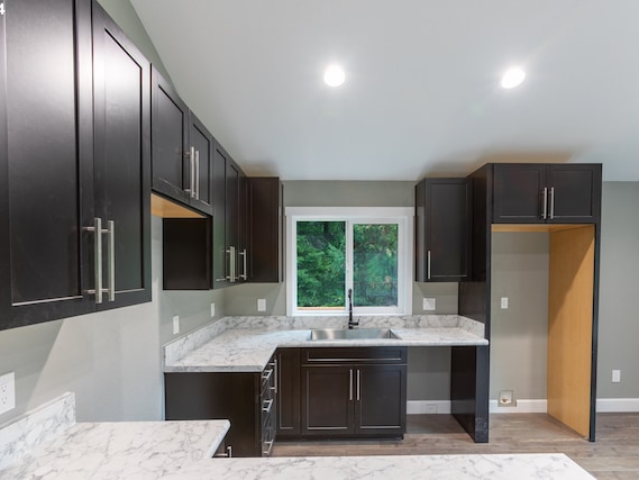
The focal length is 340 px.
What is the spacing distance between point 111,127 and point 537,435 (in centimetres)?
387

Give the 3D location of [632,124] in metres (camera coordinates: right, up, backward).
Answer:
(2.54, 0.94, -2.78)

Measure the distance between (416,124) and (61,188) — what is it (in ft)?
8.17

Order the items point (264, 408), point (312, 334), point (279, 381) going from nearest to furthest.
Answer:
1. point (264, 408)
2. point (279, 381)
3. point (312, 334)

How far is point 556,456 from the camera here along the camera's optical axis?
3.67ft

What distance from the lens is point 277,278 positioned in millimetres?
3136

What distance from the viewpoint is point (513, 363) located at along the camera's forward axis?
3.45 meters

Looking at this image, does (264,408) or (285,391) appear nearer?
(264,408)

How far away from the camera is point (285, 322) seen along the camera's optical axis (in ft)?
11.3

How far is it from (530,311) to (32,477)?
3874 mm

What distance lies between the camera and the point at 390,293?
142 inches

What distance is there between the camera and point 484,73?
2282 millimetres

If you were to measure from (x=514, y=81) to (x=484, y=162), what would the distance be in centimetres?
98

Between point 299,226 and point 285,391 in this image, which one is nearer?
point 285,391

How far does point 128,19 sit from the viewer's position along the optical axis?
1765 millimetres

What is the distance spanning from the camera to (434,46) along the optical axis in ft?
6.89

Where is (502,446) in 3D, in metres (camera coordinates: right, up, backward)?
(1.53, -1.73, -2.84)

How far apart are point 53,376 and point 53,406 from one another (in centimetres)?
11

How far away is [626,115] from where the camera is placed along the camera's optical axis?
2697mm

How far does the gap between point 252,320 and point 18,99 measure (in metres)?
2.92

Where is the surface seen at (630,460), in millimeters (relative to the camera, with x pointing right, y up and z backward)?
(2430, -1722, -2679)

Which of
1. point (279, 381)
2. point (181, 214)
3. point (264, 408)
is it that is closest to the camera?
point (181, 214)

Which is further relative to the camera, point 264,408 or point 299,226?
point 299,226
